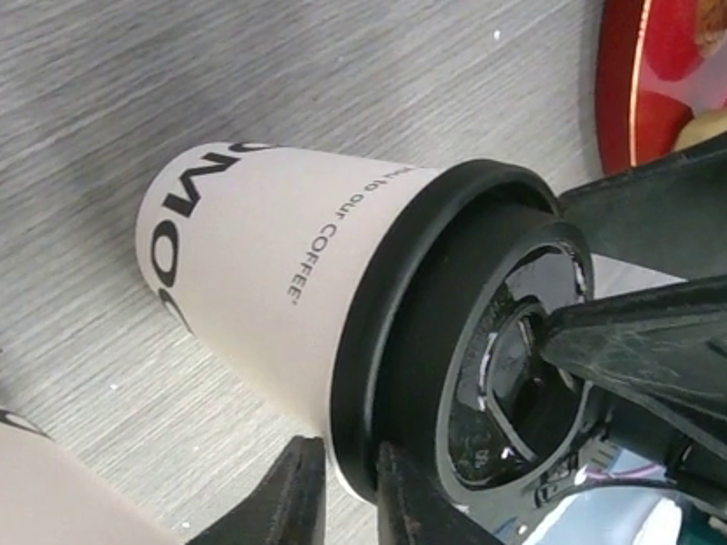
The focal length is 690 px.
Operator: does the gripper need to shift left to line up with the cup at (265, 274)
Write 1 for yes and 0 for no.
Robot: 1
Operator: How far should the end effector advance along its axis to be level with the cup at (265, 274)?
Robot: About 3.9 cm, forward only.
